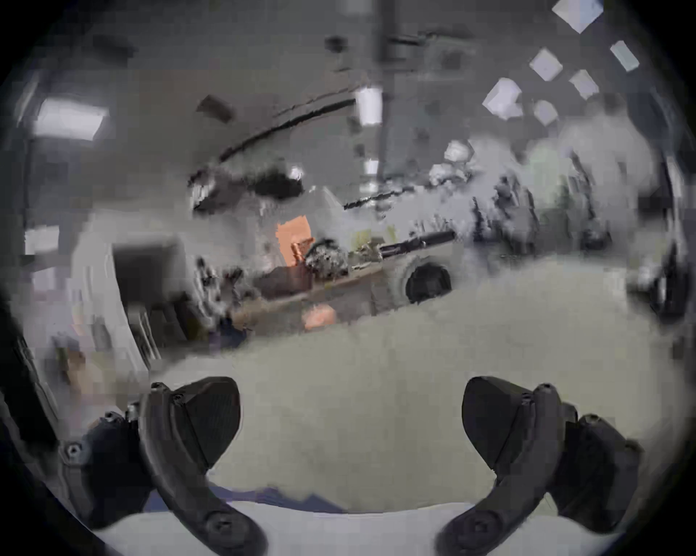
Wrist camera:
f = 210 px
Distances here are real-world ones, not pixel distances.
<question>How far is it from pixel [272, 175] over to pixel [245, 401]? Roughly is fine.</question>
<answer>I get 5.48 m.</answer>
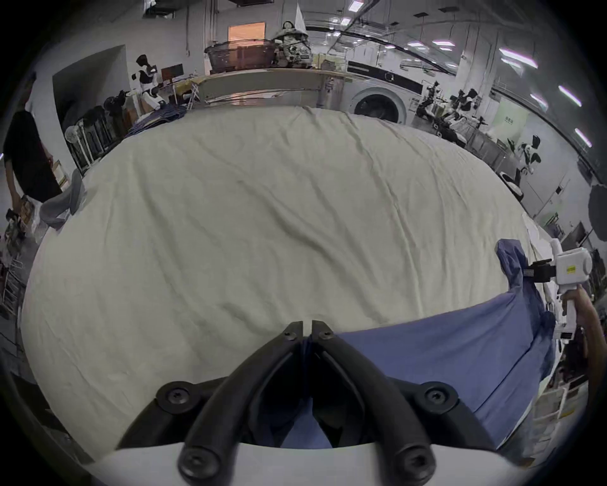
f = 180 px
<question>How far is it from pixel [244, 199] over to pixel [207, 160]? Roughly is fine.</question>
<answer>I get 0.16 m.</answer>
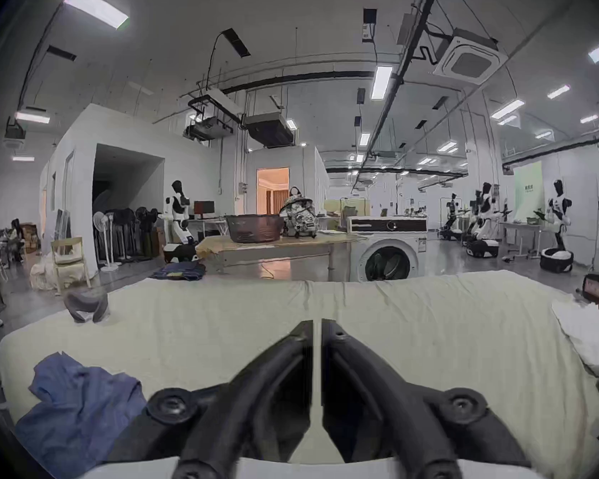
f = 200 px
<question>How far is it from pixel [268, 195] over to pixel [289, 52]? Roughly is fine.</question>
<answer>I get 4.67 m.</answer>
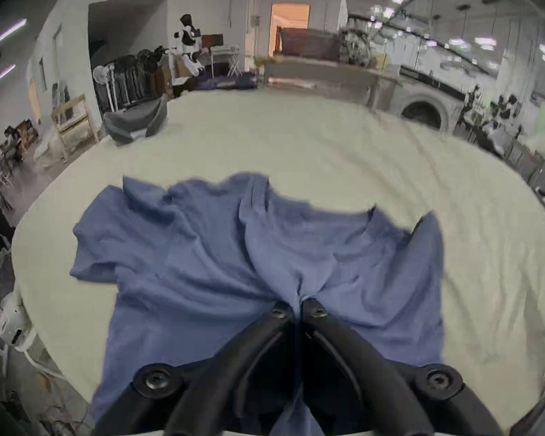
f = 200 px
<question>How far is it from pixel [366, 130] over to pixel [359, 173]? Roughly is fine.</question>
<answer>I get 0.27 m.</answer>
